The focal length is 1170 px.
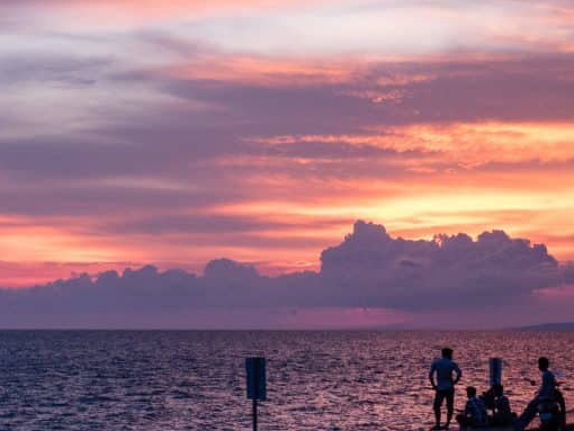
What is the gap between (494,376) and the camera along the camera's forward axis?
28413 mm

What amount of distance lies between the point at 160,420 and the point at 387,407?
11.3 m

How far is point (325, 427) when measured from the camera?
46.5m

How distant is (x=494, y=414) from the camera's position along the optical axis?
90.8ft

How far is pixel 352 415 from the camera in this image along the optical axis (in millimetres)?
52361

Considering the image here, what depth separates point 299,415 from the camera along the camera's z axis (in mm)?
52876

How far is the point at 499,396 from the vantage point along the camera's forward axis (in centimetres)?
2793

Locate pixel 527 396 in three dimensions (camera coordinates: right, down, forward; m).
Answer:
(13.70, 10.33, 65.71)

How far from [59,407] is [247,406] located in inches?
412

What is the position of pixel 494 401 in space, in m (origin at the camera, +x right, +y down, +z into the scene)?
(5.00, 4.47, 27.77)

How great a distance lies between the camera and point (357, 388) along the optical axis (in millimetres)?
75431

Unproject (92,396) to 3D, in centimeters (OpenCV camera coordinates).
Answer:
(-1217, 1139, 7357)

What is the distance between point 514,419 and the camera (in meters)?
28.4

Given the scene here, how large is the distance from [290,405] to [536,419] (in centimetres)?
2665

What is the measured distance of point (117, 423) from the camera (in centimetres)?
5250

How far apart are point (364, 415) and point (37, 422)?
1525cm
